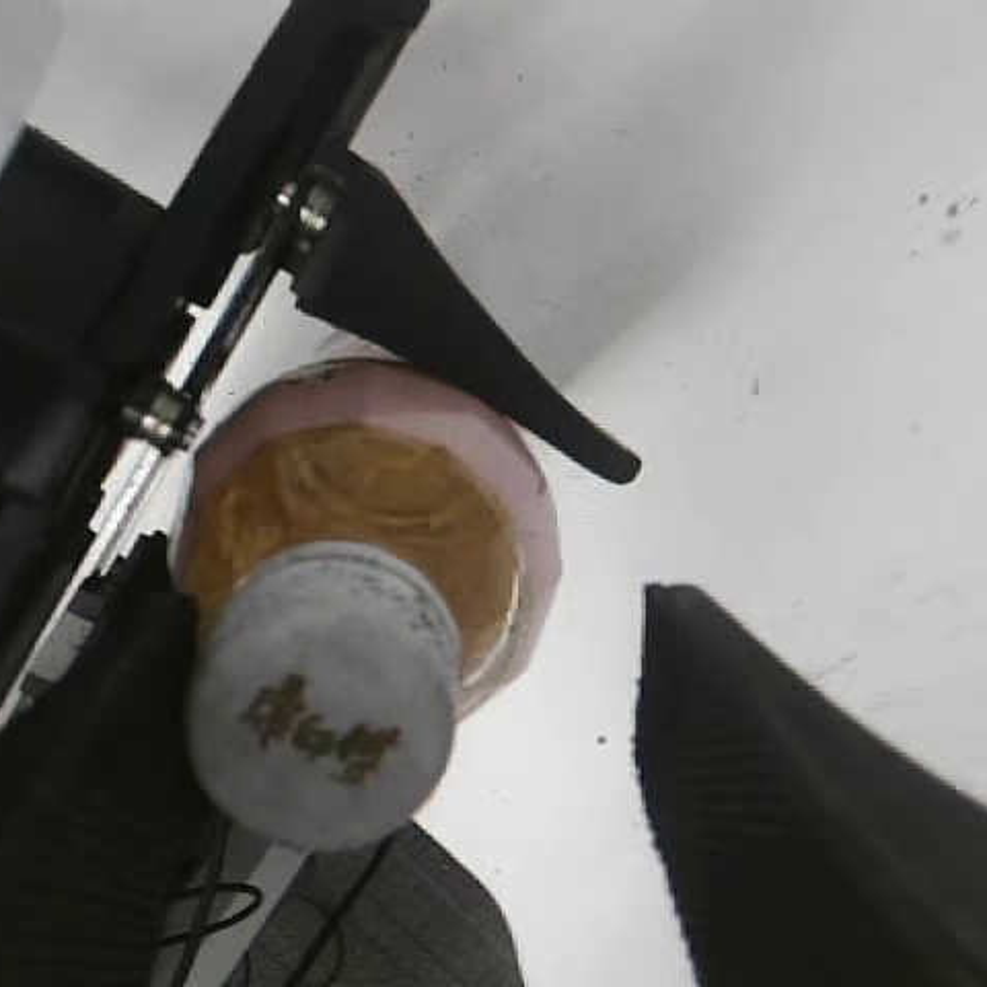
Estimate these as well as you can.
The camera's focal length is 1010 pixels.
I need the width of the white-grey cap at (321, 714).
~2.8 centimeters
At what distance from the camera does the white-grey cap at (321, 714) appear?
~10.4 centimeters
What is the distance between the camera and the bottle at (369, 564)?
~11.0 centimeters
